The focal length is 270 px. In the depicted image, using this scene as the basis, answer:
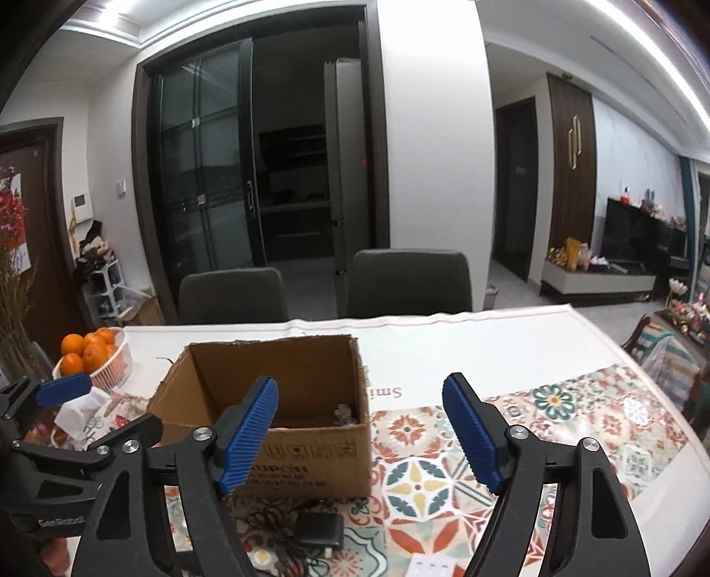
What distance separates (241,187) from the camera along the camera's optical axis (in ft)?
4.411

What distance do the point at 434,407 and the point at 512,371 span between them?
184mm

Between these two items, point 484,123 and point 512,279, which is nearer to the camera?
point 484,123

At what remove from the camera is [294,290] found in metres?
2.636

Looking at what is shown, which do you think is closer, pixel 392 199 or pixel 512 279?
pixel 392 199

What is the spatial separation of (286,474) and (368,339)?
37.9 cm

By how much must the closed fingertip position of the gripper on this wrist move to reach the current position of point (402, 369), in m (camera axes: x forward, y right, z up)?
(0.362, 0.078, -0.081)

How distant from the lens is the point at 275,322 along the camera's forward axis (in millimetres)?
722

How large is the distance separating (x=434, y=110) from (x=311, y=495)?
152.6 cm

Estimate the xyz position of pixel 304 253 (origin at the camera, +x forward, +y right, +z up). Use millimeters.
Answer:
(3092, -631, 610)

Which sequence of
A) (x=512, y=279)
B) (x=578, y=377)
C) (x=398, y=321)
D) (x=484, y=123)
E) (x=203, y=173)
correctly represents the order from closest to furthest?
(x=578, y=377) → (x=398, y=321) → (x=484, y=123) → (x=203, y=173) → (x=512, y=279)

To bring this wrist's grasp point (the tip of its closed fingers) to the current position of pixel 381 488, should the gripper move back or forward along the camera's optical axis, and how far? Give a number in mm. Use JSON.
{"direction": "forward", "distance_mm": 154}

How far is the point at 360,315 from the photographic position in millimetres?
835

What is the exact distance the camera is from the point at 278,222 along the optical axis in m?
2.771

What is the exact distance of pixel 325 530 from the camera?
21.1 cm

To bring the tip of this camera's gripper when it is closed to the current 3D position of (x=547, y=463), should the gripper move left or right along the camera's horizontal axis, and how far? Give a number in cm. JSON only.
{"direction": "right", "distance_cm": 6.1}

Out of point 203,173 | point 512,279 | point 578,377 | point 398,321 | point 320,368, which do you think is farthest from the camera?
point 512,279

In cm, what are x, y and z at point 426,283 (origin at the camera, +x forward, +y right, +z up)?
(80.5, 20.3, 6.6)

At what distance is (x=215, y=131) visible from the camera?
3.856 feet

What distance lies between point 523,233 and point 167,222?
11.006 feet

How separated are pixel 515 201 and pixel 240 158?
2.948m

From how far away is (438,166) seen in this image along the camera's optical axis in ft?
4.025

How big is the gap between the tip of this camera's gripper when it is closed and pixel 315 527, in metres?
0.219

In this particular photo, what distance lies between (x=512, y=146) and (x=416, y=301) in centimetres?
301.3

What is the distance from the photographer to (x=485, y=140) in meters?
1.151

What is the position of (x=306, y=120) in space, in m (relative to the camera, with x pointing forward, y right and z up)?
(1.446, -0.336, 1.192)

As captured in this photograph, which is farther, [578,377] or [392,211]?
[392,211]
